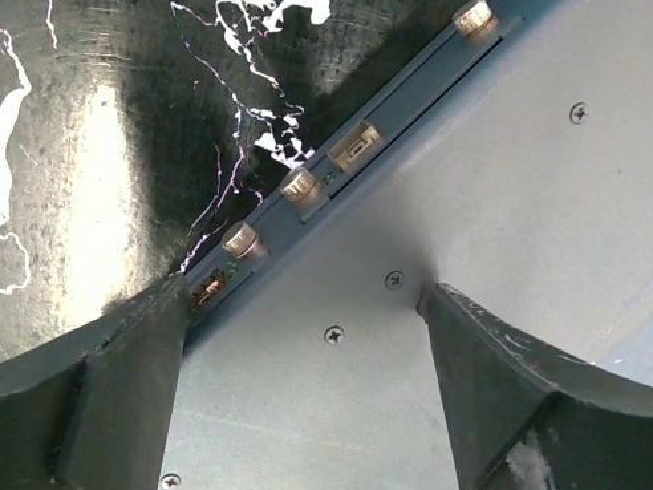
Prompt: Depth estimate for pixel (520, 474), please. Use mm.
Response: Somewhere near 89 mm.

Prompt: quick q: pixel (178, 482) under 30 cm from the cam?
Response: Yes.

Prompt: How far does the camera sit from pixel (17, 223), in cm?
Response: Its depth is about 16.3 cm.

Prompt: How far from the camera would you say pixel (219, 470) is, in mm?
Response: Roughly 160 mm from the viewpoint.

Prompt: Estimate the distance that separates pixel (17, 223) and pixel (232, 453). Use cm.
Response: I'd say 10.0 cm.

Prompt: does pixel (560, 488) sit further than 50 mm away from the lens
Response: Yes.

